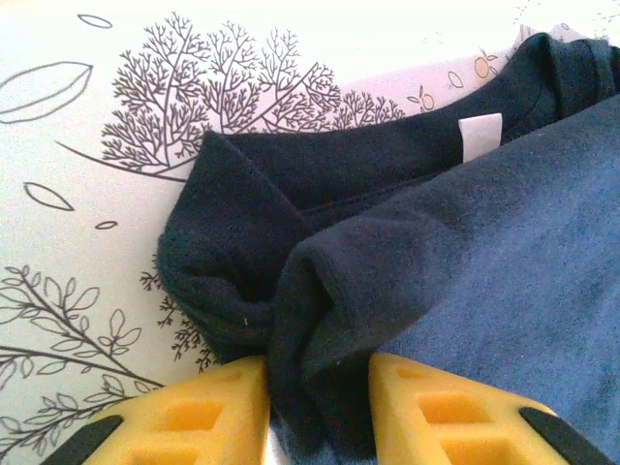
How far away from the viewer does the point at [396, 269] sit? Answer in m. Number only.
0.08
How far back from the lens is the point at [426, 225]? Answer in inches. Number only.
3
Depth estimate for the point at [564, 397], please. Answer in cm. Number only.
13
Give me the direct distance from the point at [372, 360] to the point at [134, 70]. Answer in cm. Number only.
8
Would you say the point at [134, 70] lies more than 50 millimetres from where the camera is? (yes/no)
yes
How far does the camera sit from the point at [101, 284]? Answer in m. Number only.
0.08
